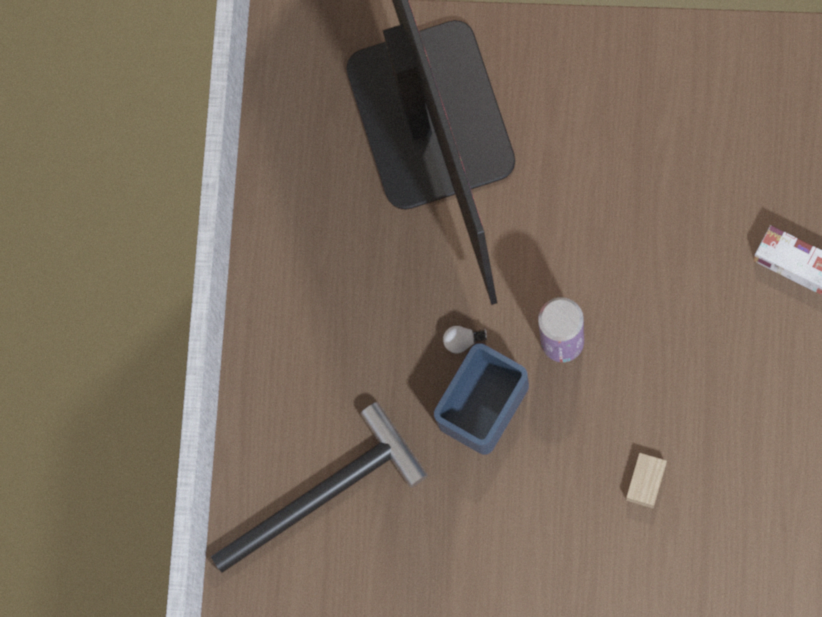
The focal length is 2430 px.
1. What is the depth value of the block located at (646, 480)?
2.93 m.
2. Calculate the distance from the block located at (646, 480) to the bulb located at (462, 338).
0.28 m.
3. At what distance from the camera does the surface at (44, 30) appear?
4.10 m.
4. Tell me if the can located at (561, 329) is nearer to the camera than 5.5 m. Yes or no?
Yes.
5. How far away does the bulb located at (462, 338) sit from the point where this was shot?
2.98 m.
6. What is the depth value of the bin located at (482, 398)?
2.99 m.
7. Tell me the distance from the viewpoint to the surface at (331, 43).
3.11 m.
